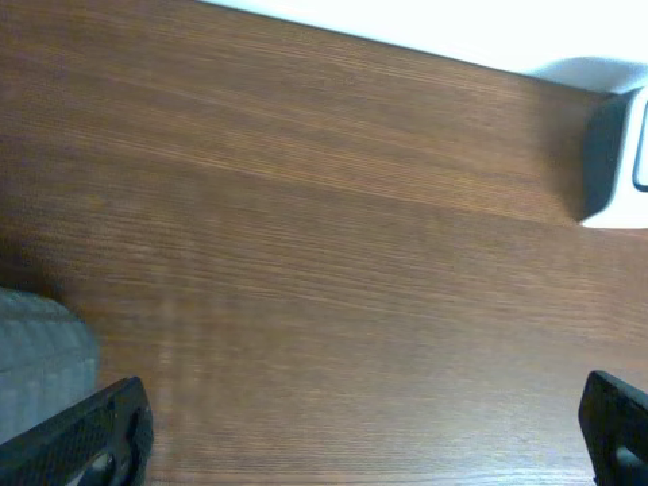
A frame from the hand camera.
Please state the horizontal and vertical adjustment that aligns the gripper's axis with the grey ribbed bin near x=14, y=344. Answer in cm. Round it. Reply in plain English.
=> Shift 18cm to the left and 7cm down.
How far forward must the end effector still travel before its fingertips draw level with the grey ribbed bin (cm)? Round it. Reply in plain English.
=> 11cm forward.
